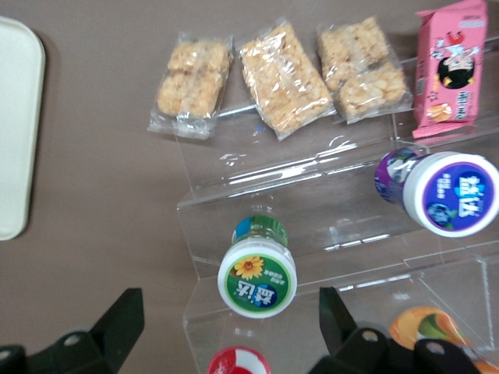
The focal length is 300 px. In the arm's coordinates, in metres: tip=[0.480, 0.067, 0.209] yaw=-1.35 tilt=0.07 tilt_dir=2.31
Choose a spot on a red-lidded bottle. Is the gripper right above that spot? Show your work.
Red-lidded bottle: pixel (239, 363)
Where the gripper would land: (243, 254)
Gap right in the image ≈ -0.005 m
Gap up in the image ≈ -0.086 m
Image right, in the arm's axes = (cos(yaw), sin(yaw)) = (cos(-1.35), sin(-1.35)) = (0.219, -0.976)
Image up, in the arm's axes = (-sin(yaw), cos(yaw)) = (0.976, 0.219)
Move = gap right · image right + gap up · image up = -0.005 · (0.219, -0.976) + (-0.086) · (0.976, 0.219) = (-0.085, -0.014) m
New position = tip + move = (0.480, 0.067) + (-0.085, -0.014) = (0.395, 0.053) m
Distance to move = √((-0.085)² + (-0.014)²) = 0.086 m
Lined up (within 0.02 m)? 0.086 ≥ 0.02, so no
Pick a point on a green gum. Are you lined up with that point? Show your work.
Green gum: pixel (257, 276)
Where the gripper would land: (243, 254)
Gap right in the image ≈ 0.010 m
Gap up in the image ≈ -0.016 m
Image right, in the arm's axes = (cos(yaw), sin(yaw)) = (cos(-1.35), sin(-1.35)) = (0.219, -0.976)
Image up, in the arm's axes = (-sin(yaw), cos(yaw)) = (0.976, 0.219)
Move = gap right · image right + gap up · image up = 0.010 · (0.219, -0.976) + (-0.016) · (0.976, 0.219) = (-0.013, -0.013) m
New position = tip + move = (0.480, 0.067) + (-0.013, -0.013) = (0.467, 0.054) m
Distance to move = √((-0.013)² + (-0.013)²) = 0.018 m
Lined up (within 0.02 m)? 0.018 < 0.02, so yes
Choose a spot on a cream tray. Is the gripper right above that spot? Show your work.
Cream tray: pixel (15, 125)
Where the gripper would land: (243, 254)
Gap right in the image ≈ -0.292 m
Gap up in the image ≈ 0.099 m
Image right, in the arm's axes = (cos(yaw), sin(yaw)) = (cos(-1.35), sin(-1.35)) = (0.219, -0.976)
Image up, in the arm's axes = (-sin(yaw), cos(yaw)) = (0.976, 0.219)
Move = gap right · image right + gap up · image up = -0.292 · (0.219, -0.976) + 0.099 · (0.976, 0.219) = (0.033, 0.307) m
New position = tip + move = (0.480, 0.067) + (0.033, 0.307) = (0.513, 0.374) m
Distance to move = √(0.033² + 0.307²) = 0.309 m
Lined up (within 0.02 m)? 0.309 ≥ 0.02, so no
